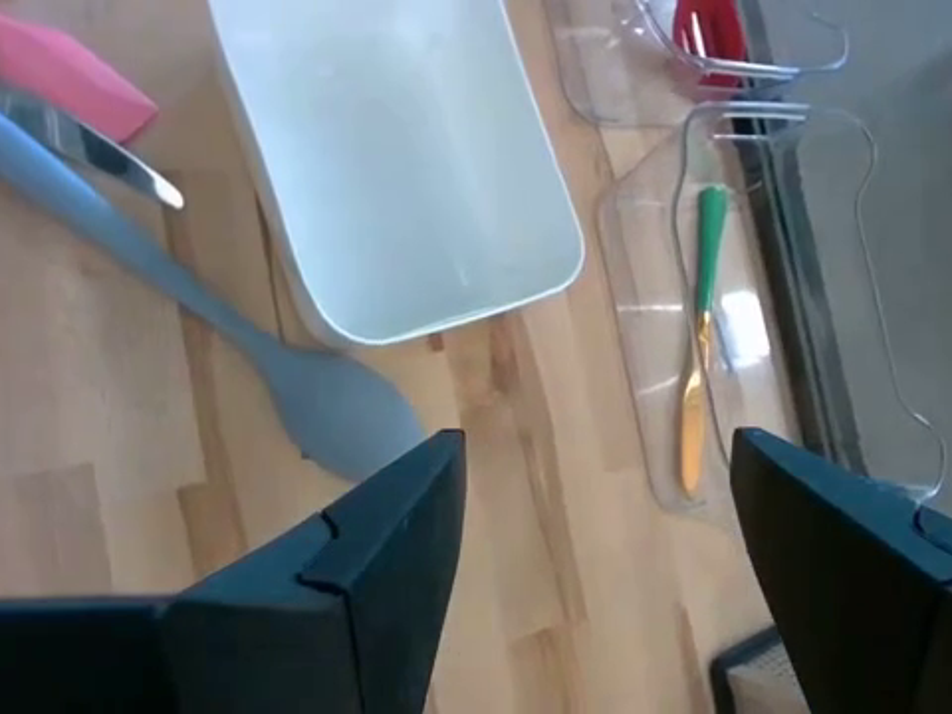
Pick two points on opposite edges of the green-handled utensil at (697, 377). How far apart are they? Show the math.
Actual size ≈ 22.8 cm
Edge pixels: (688, 496), (714, 186)
Size in pixels = sqrt((714 - 688)^2 + (496 - 186)^2) = 311 px
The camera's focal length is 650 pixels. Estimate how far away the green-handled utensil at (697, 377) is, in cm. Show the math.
Depth = focal length * actual size / size in pixels = 650 * 22.8 / 311 = 47.7 cm
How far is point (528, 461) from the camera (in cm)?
39.0
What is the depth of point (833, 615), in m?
0.077
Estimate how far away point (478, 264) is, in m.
0.389
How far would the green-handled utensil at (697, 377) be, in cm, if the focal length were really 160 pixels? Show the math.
Depth = focal length * actual size / size in pixels = 160 * 22.8 / 311 = 11.7 cm
